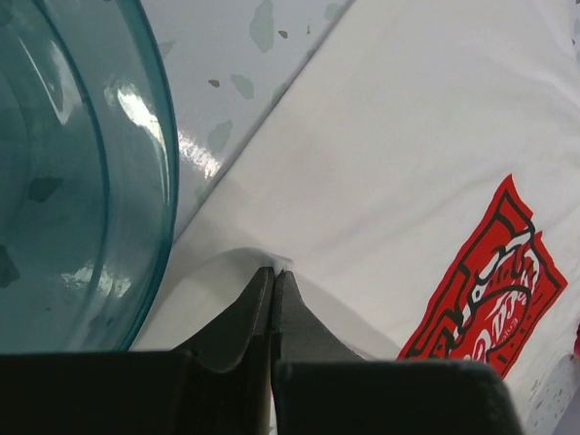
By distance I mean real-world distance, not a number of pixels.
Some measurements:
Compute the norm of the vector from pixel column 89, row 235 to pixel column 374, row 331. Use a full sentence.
A string stretched from pixel column 89, row 235 to pixel column 374, row 331 would measure 0.210 meters.
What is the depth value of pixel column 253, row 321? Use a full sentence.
Pixel column 253, row 321 appears at a camera distance of 0.093 meters.
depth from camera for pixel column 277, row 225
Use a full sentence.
From the viewpoint of this photo, pixel column 277, row 225 is 0.206 meters away.
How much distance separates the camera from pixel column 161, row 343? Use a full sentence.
The distance between the lens and pixel column 161, row 343 is 0.187 meters.
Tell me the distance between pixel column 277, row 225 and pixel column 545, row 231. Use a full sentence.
From pixel column 277, row 225 to pixel column 545, row 231 it is 0.354 meters.
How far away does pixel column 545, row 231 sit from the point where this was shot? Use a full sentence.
Pixel column 545, row 231 is at a depth of 0.410 meters.
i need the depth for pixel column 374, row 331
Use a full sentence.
Pixel column 374, row 331 lies at roughly 0.284 meters from the camera.
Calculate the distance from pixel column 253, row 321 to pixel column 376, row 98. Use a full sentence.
Pixel column 253, row 321 and pixel column 376, row 98 sit about 0.168 meters from each other.
